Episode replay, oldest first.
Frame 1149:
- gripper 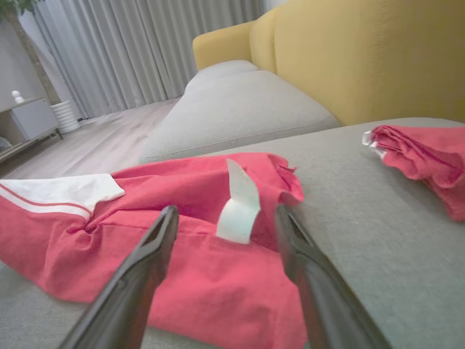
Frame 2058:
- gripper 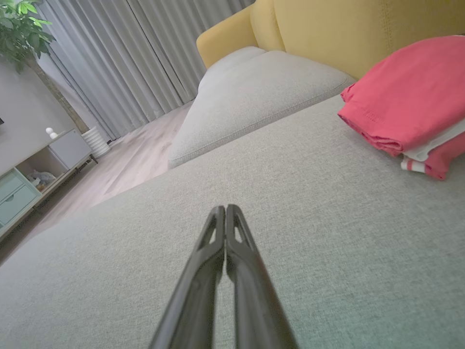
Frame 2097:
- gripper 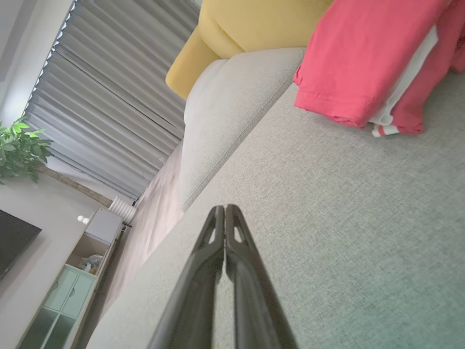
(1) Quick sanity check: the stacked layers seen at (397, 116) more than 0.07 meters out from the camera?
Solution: yep
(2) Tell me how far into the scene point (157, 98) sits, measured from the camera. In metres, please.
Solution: 3.51
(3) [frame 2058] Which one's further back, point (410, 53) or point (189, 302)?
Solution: point (410, 53)
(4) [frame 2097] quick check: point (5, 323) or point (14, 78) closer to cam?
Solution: point (5, 323)
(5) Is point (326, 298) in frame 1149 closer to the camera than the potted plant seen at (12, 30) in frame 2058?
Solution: yep
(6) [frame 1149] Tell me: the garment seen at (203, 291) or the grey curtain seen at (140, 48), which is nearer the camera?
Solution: garment
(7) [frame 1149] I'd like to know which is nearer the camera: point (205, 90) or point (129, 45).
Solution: point (205, 90)
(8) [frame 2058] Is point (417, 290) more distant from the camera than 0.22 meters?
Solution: nope
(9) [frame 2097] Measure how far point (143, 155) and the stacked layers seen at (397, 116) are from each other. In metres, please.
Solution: 3.99
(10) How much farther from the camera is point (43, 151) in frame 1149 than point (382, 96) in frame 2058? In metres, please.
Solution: 2.20
